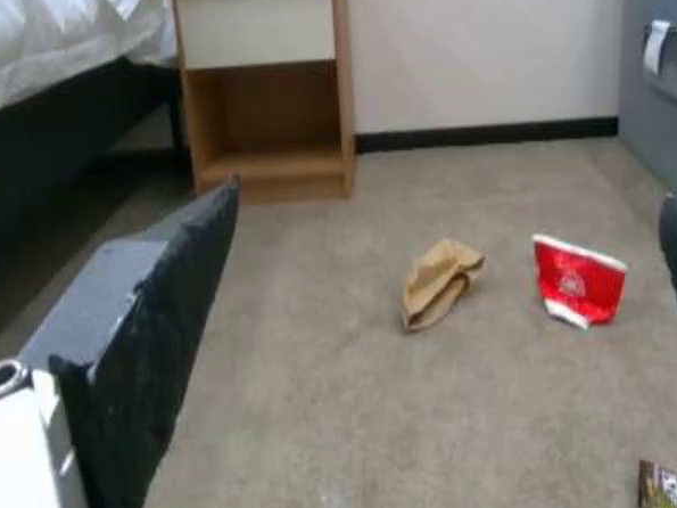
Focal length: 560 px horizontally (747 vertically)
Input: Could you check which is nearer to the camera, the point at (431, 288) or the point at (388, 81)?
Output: point at (431, 288)
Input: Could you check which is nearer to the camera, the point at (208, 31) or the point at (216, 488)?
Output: point at (216, 488)
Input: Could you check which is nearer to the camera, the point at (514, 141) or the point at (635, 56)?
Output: point at (635, 56)
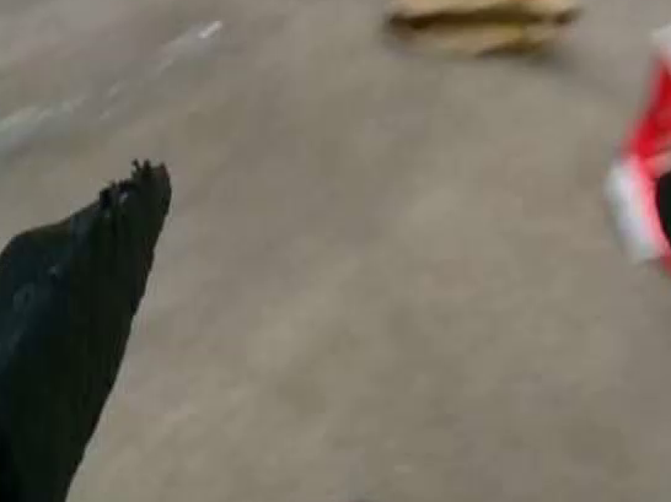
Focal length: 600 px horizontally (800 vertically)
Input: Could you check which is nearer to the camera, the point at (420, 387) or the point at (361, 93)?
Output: point at (420, 387)
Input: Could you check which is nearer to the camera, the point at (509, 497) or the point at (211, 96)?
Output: point at (509, 497)
